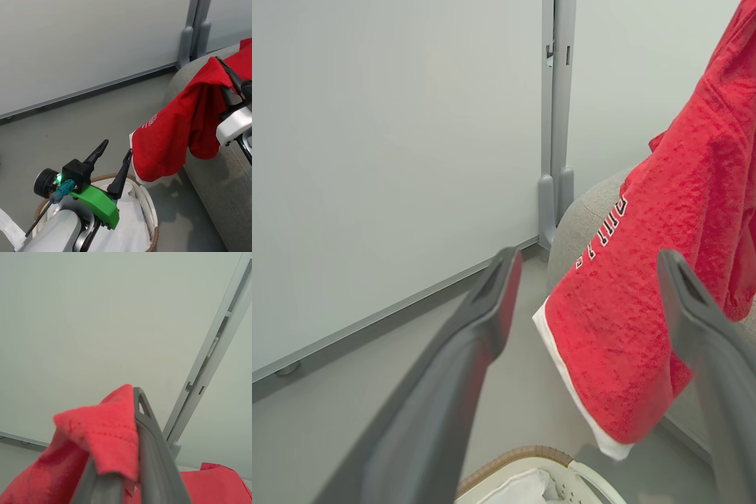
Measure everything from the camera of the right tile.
Of the hanging garment @ (689, 210) and the spot at (290, 316), the more remote from the camera is the spot at (290, 316).
Of the pair the spot at (581, 177) and the spot at (580, 207), the one farther out is the spot at (581, 177).
Measured from the camera, the closer of the spot at (300, 167) and the spot at (626, 325) is the spot at (626, 325).
The z-distance from the camera to the spot at (305, 315) is 613 millimeters.
The range from the camera to the spot at (378, 177) is 572 millimeters.
A string stretched from the hanging garment @ (689, 210) to the spot at (305, 315) would measure 619 millimeters.
